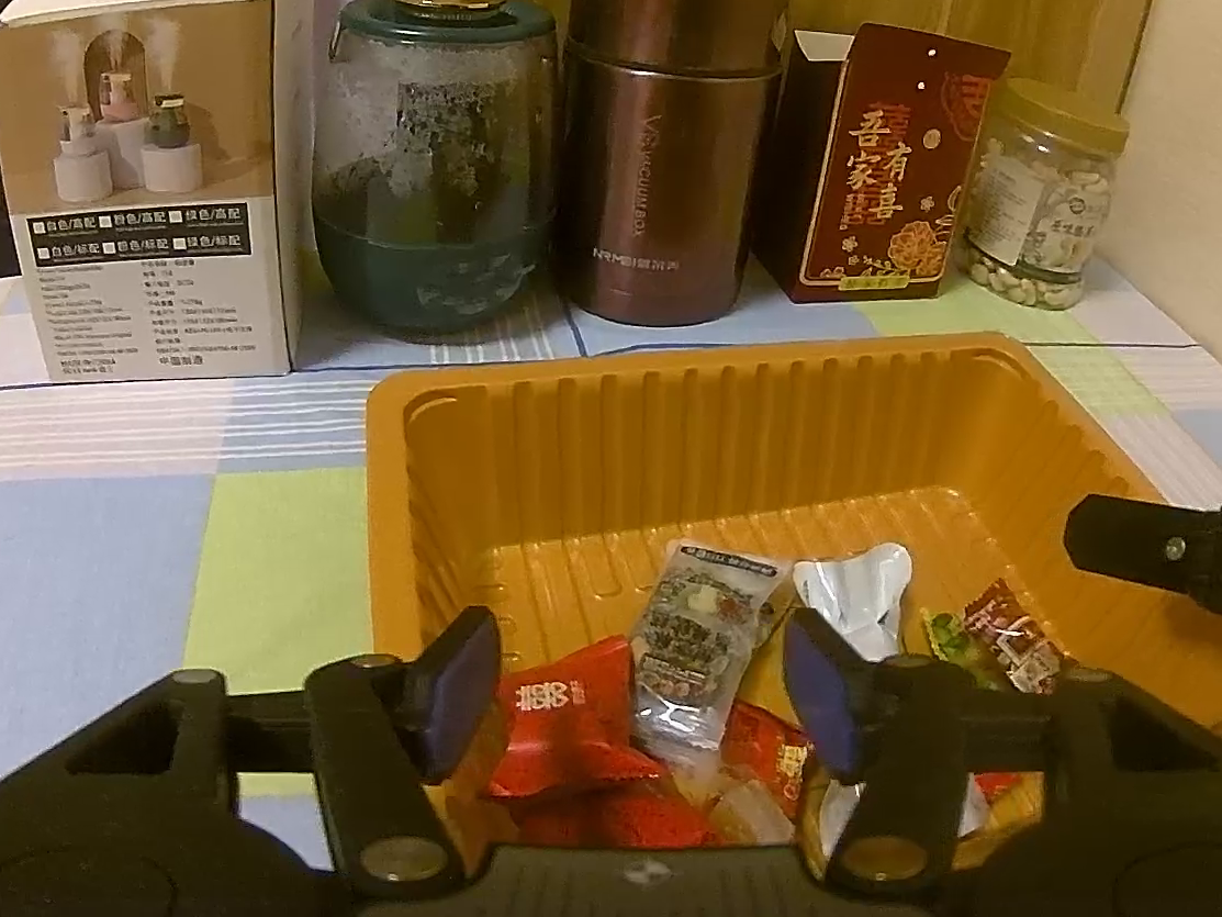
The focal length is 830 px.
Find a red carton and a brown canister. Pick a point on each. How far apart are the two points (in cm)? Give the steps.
Red carton: at (883, 109), depth ~ 40.8 cm
Brown canister: at (675, 30), depth ~ 35.6 cm
Gap across the image ~ 11.5 cm
Depth gap = 40.8 - 35.6 = 5.2 cm
Distance = sqrt(gap across the image**2 + depth gap**2) = sqrt(11.5**2 + 5.2**2) = 12.6 cm
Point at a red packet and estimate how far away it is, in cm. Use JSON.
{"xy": [565, 708], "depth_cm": 20.7}
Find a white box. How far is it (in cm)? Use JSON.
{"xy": [83, 54], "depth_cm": 24.7}
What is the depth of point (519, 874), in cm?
5.9
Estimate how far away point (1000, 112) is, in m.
0.485
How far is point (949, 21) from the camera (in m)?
0.483
